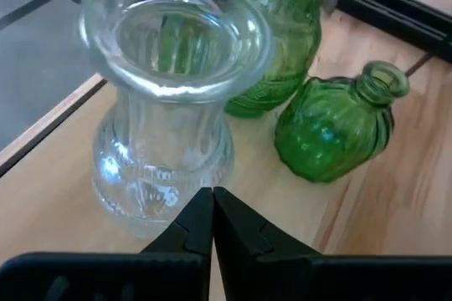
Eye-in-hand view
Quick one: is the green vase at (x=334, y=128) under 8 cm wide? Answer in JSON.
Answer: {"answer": true}
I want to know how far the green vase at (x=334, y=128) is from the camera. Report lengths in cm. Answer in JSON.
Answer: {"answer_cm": 17.0}
